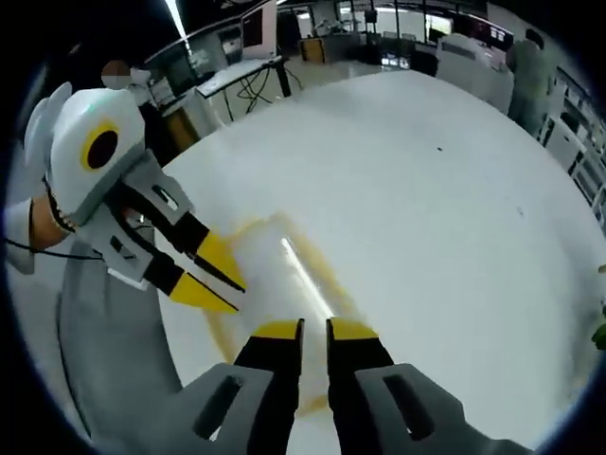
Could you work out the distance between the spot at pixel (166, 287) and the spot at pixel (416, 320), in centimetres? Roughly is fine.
24
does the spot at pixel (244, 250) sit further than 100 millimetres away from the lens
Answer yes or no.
Yes
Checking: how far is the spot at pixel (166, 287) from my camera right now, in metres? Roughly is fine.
0.11
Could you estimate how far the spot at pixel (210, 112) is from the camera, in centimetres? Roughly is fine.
187
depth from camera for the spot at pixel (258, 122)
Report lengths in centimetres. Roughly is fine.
49
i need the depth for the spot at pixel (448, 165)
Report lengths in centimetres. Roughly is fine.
30
